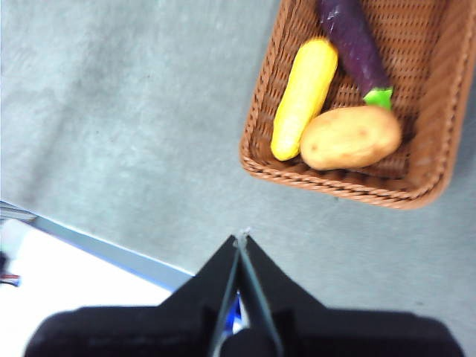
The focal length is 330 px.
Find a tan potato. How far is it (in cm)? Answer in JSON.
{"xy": [349, 137], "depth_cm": 30.6}
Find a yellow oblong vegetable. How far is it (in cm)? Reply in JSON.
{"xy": [304, 97], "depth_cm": 34.8}
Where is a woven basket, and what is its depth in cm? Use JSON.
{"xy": [435, 171], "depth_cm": 26.9}
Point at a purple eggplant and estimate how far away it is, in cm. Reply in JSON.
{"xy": [353, 44], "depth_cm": 34.5}
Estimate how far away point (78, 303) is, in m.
0.47
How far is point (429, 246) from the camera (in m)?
0.32
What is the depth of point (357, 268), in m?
0.34
